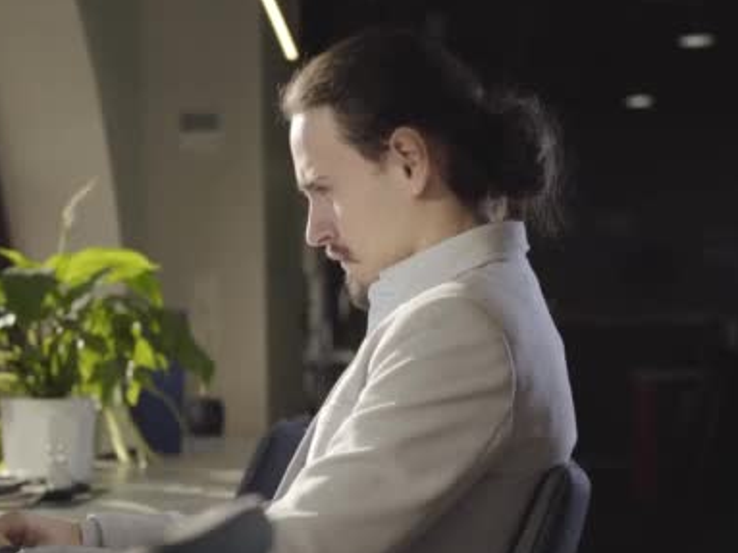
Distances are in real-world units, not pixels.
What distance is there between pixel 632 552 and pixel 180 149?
11.2ft

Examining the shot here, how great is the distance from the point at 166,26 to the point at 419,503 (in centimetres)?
338

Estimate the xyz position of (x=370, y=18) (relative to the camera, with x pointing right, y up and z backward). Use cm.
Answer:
(1, 153, -689)

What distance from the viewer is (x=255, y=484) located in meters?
1.88

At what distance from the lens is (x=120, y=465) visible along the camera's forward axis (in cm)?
286

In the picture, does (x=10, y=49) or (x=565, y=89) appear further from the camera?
(x=565, y=89)

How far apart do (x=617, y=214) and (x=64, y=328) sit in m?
8.68

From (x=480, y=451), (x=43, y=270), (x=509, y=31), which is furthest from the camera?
(x=509, y=31)

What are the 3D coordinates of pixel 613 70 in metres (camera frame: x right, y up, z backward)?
(2.13, 1.79, -10.14)

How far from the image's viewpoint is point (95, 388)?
2.63m

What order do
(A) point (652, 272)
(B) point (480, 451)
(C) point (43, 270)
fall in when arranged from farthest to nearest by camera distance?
(A) point (652, 272) > (C) point (43, 270) > (B) point (480, 451)

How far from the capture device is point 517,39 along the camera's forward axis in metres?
8.01

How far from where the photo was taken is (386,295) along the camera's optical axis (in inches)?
52.7

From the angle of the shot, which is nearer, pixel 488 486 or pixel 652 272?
pixel 488 486

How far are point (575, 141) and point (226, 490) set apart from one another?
898 cm

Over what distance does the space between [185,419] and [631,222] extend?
7.72 metres

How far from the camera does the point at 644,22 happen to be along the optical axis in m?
8.52

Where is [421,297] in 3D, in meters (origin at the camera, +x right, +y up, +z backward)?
(0.05, -0.02, -1.17)

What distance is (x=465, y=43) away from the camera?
7.65 meters

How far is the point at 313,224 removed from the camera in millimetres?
1416

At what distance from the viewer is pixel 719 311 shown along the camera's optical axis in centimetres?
1022

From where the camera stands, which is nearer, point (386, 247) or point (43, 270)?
point (386, 247)

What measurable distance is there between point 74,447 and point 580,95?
9053 millimetres
